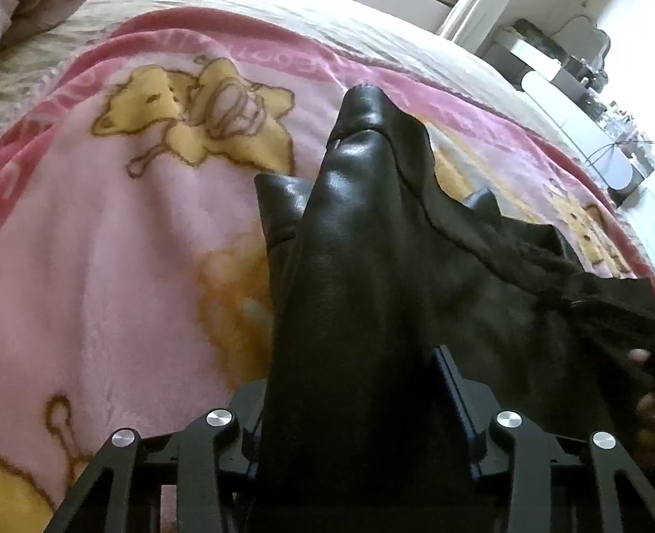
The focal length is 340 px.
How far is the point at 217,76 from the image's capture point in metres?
0.301

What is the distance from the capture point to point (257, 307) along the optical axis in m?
0.175

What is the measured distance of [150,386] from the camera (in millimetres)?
131

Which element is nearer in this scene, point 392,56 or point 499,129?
point 499,129

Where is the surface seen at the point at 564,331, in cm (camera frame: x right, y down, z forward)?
(18.5, 5.1, 21.2)

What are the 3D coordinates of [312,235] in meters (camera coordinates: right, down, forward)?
(-0.005, -0.010, 0.111)

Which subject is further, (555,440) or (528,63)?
(528,63)

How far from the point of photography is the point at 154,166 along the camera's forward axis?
20.8cm

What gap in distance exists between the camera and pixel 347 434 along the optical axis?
0.279ft

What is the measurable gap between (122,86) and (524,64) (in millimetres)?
3010

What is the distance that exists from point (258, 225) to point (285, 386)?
0.466ft

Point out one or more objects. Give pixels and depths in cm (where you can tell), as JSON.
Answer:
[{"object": "pink cartoon blanket", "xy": [92, 232], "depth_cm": 16.5}, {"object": "black leather-look garment", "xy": [363, 265]}]

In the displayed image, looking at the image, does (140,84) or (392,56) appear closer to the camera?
(140,84)

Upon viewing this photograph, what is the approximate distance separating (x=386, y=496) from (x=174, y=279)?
14.5 centimetres

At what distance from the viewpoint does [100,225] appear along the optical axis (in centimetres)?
16.9

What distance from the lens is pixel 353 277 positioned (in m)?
0.105

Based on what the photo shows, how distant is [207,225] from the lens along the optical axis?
0.195 meters

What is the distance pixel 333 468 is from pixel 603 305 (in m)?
0.250
